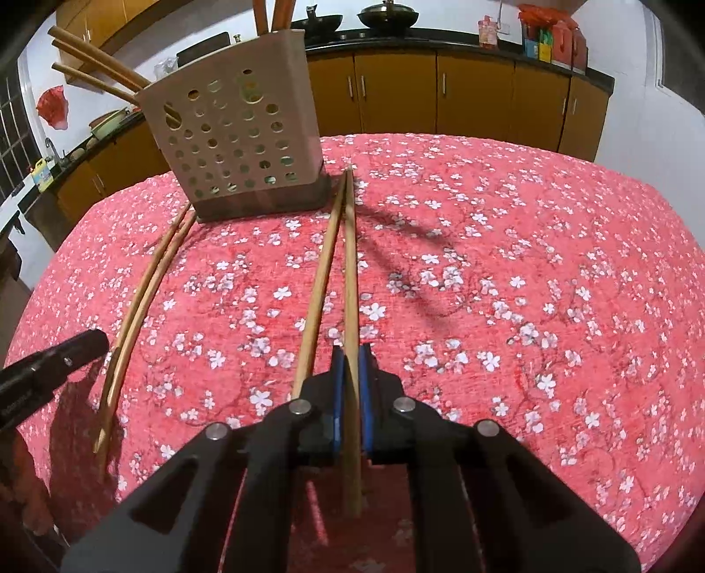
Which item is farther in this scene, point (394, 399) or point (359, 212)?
point (359, 212)

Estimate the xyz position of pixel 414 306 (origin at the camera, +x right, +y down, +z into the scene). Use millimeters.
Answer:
(35, 10, 146)

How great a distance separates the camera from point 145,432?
107mm

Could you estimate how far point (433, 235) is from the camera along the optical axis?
0.591ft

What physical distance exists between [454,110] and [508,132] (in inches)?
13.60

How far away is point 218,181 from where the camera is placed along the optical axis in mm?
194

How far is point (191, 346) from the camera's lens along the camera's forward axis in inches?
5.61

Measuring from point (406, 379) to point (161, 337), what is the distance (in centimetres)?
15.7

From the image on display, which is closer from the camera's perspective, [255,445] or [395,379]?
[255,445]

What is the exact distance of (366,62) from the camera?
899 mm

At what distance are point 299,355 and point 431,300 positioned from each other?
0.252 ft

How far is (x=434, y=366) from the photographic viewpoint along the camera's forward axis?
0.123 meters

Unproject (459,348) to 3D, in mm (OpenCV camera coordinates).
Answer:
(54, 31, 126)

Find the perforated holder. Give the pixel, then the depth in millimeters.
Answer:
(238, 146), 168 millimeters

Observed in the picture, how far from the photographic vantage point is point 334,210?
0.207 meters

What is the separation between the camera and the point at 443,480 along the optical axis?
0.050 metres

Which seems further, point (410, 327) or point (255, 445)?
point (410, 327)

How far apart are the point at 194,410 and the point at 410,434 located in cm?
11.5

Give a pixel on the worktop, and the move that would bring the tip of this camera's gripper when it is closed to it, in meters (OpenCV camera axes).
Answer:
[529,265], offset (0.119, -0.052, 0.026)
